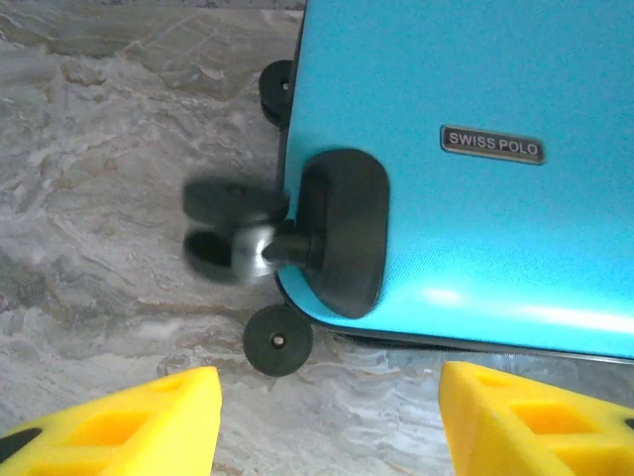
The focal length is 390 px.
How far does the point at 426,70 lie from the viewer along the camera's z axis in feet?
0.686

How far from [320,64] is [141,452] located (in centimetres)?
19.8

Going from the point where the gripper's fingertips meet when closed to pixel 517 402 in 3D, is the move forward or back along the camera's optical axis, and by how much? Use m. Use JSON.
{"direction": "back", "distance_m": 0.024}

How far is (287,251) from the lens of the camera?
177 millimetres

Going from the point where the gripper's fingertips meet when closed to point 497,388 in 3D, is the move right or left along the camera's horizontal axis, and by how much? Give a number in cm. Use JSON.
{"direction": "right", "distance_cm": 3.3}

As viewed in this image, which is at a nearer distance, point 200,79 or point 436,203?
point 436,203

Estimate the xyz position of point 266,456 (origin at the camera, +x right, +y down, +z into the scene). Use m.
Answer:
(-0.046, 0.183, 0.324)

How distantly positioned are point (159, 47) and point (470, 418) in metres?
0.509

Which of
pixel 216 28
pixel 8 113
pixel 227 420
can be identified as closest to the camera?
pixel 227 420

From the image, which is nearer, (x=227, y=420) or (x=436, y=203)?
(x=436, y=203)

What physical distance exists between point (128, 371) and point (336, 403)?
0.183m

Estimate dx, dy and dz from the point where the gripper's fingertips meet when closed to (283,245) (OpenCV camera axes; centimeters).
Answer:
(-1.9, -3.2, 8.4)

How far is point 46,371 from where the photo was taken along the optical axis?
32.8 cm

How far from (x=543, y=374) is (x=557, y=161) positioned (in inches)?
10.17

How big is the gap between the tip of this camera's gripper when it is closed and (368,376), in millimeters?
279

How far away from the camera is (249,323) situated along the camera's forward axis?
1.032 ft

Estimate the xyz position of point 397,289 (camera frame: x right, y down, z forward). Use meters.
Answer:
(0.034, 0.023, 0.177)

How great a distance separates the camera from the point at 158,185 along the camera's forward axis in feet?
1.295

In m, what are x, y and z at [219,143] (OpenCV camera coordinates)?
(-0.110, -0.103, 0.418)

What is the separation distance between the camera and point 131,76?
43.5cm

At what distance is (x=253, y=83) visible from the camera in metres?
0.448

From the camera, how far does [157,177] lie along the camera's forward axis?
0.398m

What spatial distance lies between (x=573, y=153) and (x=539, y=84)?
0.044 meters

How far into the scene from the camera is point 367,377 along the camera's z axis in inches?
13.89

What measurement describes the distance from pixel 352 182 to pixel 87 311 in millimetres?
295

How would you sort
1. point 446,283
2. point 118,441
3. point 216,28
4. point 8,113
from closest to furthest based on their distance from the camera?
point 118,441 → point 446,283 → point 8,113 → point 216,28

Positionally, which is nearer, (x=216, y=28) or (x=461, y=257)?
(x=461, y=257)
